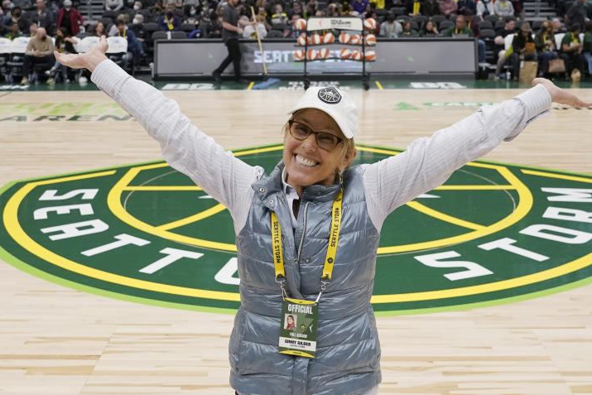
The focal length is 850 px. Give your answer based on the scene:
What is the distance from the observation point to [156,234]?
659 cm

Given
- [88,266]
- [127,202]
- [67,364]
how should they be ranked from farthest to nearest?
1. [127,202]
2. [88,266]
3. [67,364]

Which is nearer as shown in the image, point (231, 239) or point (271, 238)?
point (271, 238)

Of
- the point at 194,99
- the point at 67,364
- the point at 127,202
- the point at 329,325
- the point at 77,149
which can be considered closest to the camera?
the point at 329,325

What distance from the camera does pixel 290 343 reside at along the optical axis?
2.04 metres

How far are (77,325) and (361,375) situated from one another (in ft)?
10.3

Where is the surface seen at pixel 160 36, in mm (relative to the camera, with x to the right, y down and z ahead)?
(-2774, -3280, 17404)

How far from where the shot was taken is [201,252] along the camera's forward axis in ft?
20.2

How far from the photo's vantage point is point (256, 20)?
57.1 feet

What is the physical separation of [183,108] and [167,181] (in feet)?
16.1

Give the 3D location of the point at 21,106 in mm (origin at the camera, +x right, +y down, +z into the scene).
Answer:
(-4386, -1452, 13599)

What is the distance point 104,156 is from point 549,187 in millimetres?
4773

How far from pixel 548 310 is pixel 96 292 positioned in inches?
111

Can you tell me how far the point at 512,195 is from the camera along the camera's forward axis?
7656 mm

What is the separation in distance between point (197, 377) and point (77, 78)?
46.5ft

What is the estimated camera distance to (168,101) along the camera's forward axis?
220 centimetres

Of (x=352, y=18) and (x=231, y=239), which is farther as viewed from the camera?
(x=352, y=18)

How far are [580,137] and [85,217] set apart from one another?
20.8 ft

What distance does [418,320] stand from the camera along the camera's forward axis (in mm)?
4888

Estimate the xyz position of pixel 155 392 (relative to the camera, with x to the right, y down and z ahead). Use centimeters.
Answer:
(-67, 93, 401)

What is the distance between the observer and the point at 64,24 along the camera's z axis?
18.0m

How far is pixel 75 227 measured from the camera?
6774 mm

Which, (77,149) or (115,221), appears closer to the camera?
(115,221)
